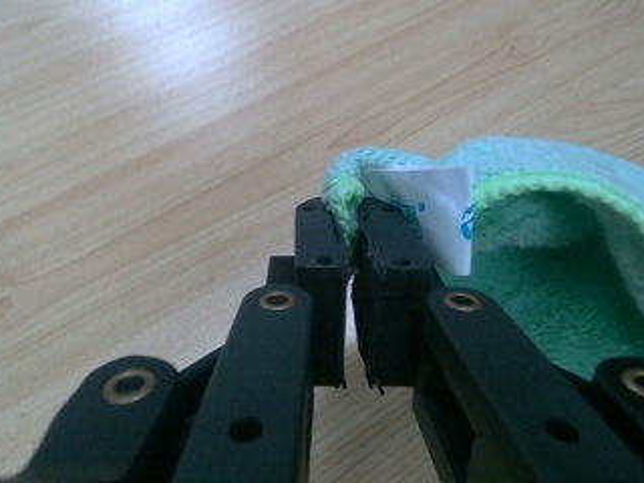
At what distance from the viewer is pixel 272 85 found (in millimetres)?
233

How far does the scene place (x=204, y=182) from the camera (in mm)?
203

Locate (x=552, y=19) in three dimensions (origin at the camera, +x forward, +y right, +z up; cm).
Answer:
(26.5, 14.0, 13.5)

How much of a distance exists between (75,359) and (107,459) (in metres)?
0.135

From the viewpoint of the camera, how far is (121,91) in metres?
0.228

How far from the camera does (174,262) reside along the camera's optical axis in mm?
183

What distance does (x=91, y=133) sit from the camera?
0.214m

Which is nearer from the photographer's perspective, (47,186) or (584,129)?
(47,186)

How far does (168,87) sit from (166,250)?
98 mm

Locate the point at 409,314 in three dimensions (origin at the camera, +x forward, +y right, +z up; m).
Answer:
(0.085, 0.017, -0.014)

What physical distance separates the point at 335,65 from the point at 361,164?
137 mm

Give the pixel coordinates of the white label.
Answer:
(423, 216)

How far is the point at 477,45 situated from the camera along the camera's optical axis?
25.3cm

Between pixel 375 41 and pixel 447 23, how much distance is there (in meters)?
0.048

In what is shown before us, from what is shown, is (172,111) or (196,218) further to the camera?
(172,111)

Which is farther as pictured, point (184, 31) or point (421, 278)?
point (184, 31)

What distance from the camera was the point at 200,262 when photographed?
184 mm

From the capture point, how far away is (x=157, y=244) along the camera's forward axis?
187mm
